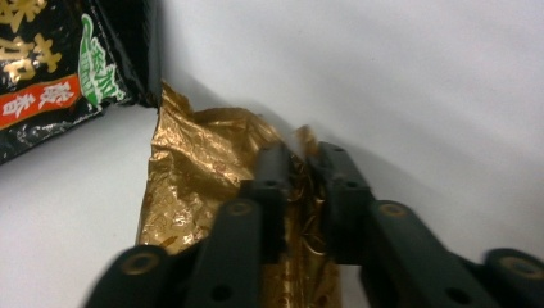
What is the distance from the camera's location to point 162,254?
60 millimetres

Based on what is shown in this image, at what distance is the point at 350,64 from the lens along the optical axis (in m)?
0.120

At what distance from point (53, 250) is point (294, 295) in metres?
0.121

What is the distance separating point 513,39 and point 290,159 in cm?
10.6

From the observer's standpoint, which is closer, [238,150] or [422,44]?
[238,150]

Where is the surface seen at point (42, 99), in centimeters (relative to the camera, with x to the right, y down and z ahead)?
(-9.1, -2.2, 11.0)

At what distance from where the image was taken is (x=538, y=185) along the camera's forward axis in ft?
0.346

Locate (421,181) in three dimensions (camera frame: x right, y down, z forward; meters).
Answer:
(0.060, 0.011, 0.111)

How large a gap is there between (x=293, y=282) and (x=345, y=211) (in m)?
0.026

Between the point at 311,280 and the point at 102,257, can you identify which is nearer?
the point at 311,280

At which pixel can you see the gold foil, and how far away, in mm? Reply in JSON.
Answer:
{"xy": [191, 173], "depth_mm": 88}

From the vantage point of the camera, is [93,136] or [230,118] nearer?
[230,118]

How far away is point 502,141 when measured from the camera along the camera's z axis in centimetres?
10.9

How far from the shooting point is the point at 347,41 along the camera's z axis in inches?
4.79

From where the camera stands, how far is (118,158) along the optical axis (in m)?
0.131

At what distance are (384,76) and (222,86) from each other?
7.1 cm

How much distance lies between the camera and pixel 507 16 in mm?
114

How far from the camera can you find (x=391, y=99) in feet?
0.382
